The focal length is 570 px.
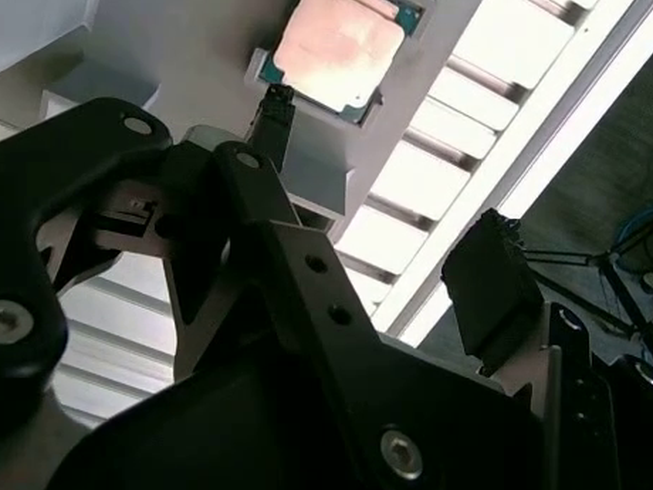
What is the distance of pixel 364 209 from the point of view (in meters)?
0.29

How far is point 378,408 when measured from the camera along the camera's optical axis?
0.07 meters

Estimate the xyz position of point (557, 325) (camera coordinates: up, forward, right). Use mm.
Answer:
(-16, 114, 47)

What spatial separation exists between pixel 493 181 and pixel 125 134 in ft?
0.70

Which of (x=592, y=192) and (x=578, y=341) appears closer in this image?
(x=578, y=341)

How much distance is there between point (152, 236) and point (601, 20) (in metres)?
0.21

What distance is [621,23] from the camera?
23.0cm

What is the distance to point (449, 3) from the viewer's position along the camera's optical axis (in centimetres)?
22.1

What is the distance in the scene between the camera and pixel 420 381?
3.05 inches

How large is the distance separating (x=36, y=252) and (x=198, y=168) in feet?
0.14

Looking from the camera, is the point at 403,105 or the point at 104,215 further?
the point at 403,105

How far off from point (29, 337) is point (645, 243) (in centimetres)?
132.7

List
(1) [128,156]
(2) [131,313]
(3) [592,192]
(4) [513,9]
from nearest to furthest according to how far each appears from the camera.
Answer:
(1) [128,156]
(4) [513,9]
(2) [131,313]
(3) [592,192]

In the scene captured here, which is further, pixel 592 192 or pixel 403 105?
pixel 592 192

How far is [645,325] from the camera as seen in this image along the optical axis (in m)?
0.97

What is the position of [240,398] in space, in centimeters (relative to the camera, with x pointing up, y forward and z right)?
(-1.9, 7.0, -1.0)

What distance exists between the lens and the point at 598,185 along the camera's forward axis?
122.0 cm

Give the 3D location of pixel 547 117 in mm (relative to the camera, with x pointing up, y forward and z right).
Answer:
(59, 256, 103)

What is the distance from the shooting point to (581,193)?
4.051 feet

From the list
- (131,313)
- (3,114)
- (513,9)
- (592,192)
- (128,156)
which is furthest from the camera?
(592,192)

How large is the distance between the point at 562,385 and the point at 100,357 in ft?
1.07

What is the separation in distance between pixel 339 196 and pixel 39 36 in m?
0.13

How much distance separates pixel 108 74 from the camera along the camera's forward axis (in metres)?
0.24
